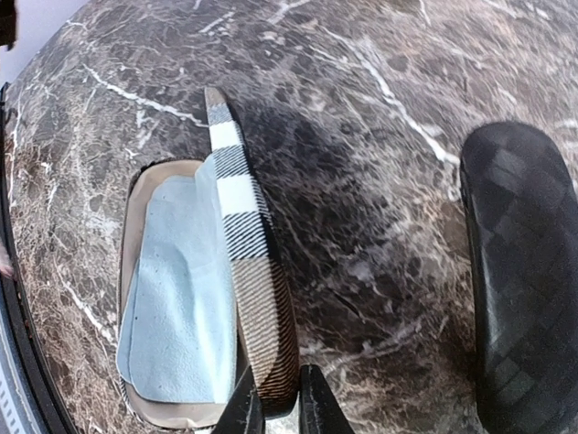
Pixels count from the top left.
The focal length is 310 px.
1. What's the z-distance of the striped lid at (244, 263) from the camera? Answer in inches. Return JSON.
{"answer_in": 3.4}
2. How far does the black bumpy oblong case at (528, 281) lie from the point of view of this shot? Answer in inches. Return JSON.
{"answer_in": 4.1}
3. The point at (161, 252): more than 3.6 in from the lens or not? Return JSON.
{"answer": true}
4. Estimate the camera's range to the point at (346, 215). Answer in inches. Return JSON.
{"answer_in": 6.8}
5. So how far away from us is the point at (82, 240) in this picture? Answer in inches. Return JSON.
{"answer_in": 8.6}
